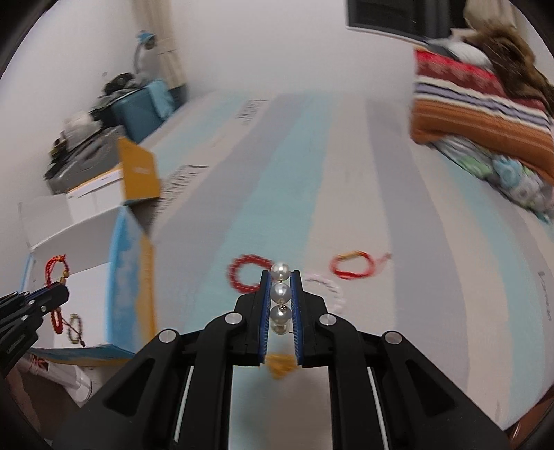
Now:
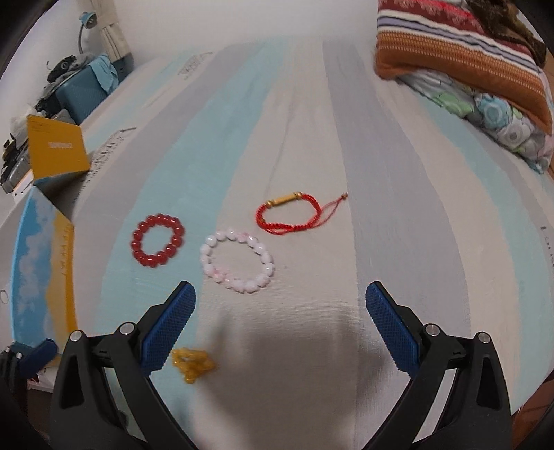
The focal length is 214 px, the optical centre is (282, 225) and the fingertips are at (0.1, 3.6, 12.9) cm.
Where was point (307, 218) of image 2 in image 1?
[364, 269]
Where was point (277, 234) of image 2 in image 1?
[345, 279]
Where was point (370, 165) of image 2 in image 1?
[407, 231]
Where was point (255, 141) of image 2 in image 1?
[322, 203]
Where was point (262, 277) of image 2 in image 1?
[338, 307]
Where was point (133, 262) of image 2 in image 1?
[230, 289]
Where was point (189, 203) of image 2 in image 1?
[276, 248]
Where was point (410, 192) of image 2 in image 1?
[433, 253]
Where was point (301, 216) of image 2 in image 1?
[361, 268]
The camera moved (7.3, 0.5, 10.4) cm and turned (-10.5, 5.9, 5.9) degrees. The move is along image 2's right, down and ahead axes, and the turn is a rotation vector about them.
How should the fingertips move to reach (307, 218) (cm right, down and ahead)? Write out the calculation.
Match in image 1: (364, 269)
Lens distortion: too large to triangulate
Depth ≈ 23.2 cm
Right of the camera = (x − centre x) × depth ÷ focal length = (307 − 282) × 23.2 ÷ 214 = 2.7 cm
Down from the camera = (y − centre y) × depth ÷ focal length = (218 − 225) × 23.2 ÷ 214 = -0.8 cm
Offset = (right, down, depth) − fingertips = (2.7, -0.8, 23.2) − (0.1, 3.6, 12.9) = (2.6, -4.4, 10.3) cm
Between the fingers? no
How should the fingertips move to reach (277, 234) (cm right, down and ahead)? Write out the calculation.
Match in image 1: (345, 279)
Lens distortion: too large to triangulate
Depth ≈ 22.1 cm
Right of the camera = (x − centre x) × depth ÷ focal length = (277 − 282) × 22.1 ÷ 214 = -0.5 cm
Down from the camera = (y − centre y) × depth ÷ focal length = (234 − 225) × 22.1 ÷ 214 = 0.9 cm
Offset = (right, down, depth) − fingertips = (-0.5, 0.9, 22.1) − (0.1, 3.6, 12.9) = (-0.6, -2.7, 9.2) cm
Between the fingers? no
